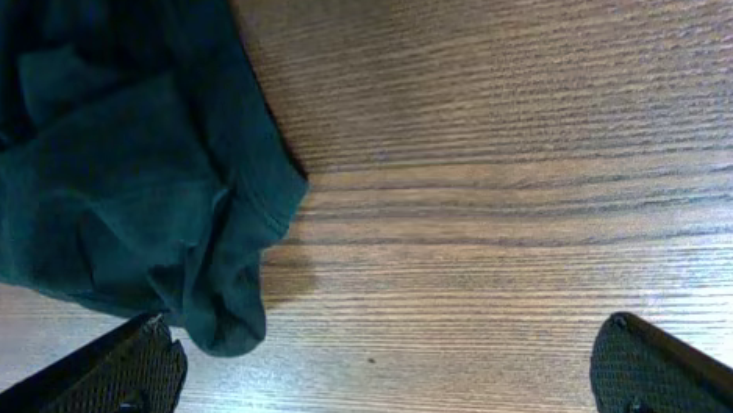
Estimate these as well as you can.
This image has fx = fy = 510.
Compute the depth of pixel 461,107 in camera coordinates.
169 mm.
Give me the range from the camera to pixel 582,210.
163 mm.
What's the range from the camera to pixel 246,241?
188 mm.
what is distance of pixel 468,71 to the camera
165 mm.
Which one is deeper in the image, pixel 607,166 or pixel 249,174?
Pixel 249,174.
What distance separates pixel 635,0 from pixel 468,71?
51 mm.
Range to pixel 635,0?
144 mm.
